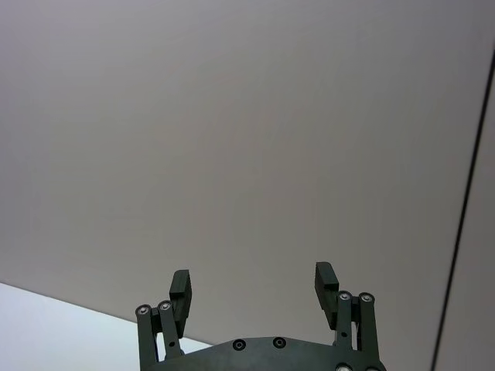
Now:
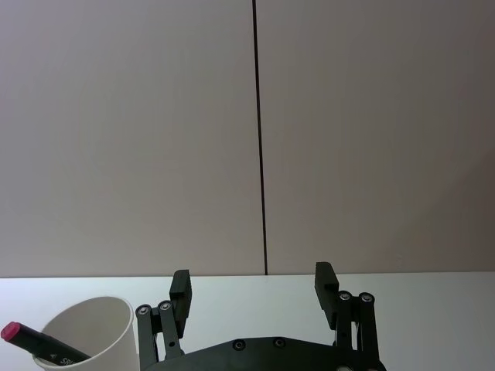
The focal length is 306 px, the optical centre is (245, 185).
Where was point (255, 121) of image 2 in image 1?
[464, 201]
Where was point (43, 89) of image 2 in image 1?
[202, 130]
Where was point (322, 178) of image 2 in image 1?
out of view
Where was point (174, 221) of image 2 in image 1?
[315, 303]
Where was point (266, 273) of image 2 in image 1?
out of view
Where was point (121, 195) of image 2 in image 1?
[257, 257]
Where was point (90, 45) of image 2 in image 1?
[264, 88]
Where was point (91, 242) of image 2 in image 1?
[210, 301]
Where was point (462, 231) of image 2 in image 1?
out of view
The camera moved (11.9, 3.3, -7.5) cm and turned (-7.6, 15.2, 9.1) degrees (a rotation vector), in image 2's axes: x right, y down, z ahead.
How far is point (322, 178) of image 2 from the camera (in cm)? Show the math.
Match in image 1: out of view, so can't triangulate
Depth ≈ 45.1 cm
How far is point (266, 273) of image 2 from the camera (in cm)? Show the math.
Match in image 1: out of view, so can't triangulate
Depth ≈ 52.6 cm
